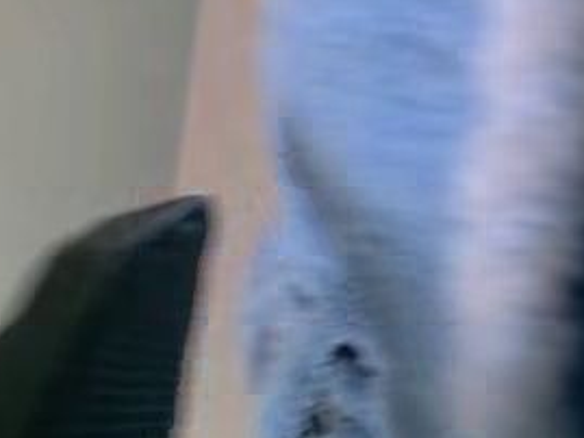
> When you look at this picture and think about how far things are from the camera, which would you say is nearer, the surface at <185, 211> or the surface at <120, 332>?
surface at <120, 332>
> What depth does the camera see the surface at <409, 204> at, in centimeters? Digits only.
6.8
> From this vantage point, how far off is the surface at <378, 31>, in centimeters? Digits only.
7.0
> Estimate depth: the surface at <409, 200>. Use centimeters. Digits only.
6.8
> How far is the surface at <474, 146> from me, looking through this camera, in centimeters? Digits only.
6.0
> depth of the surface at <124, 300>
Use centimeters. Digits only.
7.8
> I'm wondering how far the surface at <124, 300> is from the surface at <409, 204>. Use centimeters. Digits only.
2.7
